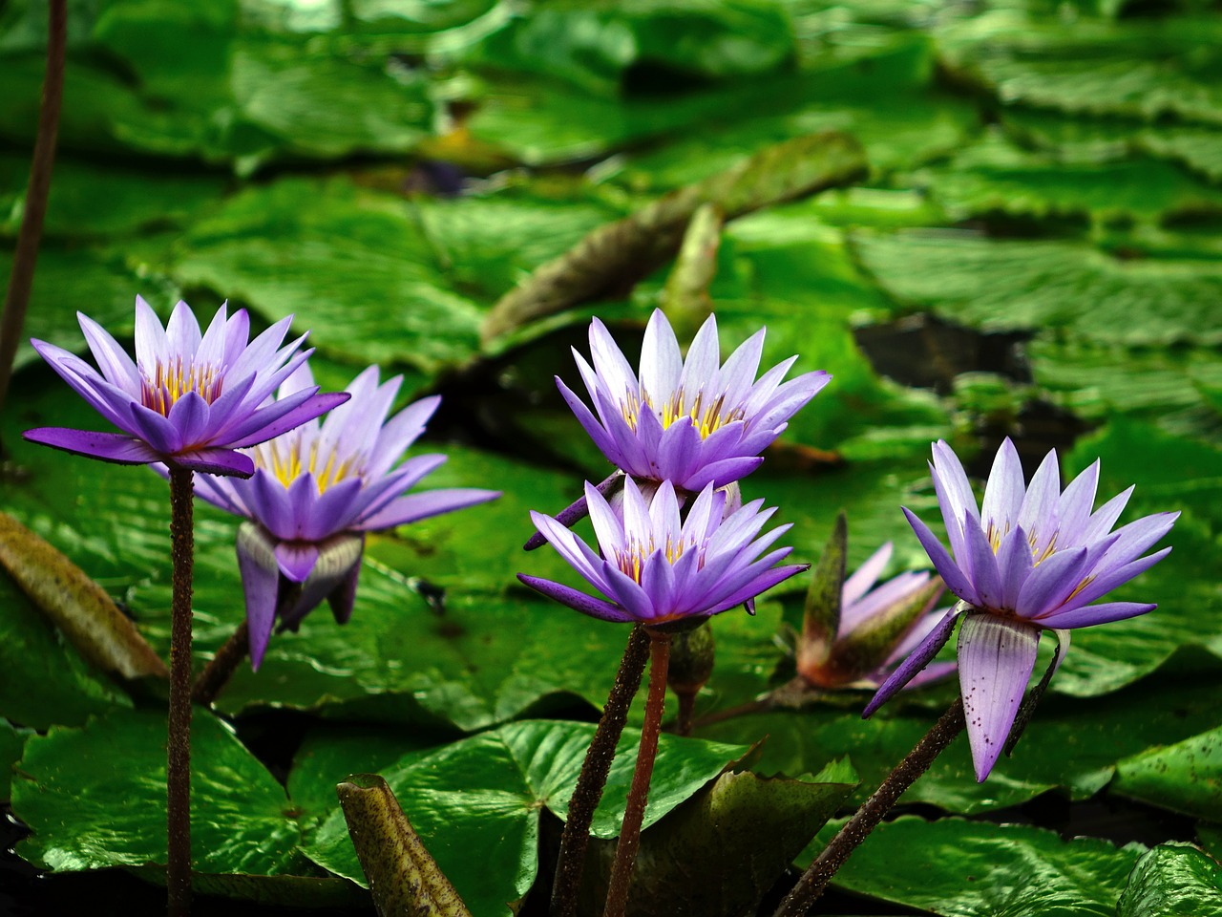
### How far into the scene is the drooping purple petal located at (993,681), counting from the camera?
24.8 in

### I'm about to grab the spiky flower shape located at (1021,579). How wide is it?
5.0 in

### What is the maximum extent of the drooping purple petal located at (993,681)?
2.4 in

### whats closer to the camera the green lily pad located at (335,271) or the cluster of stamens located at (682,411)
the cluster of stamens

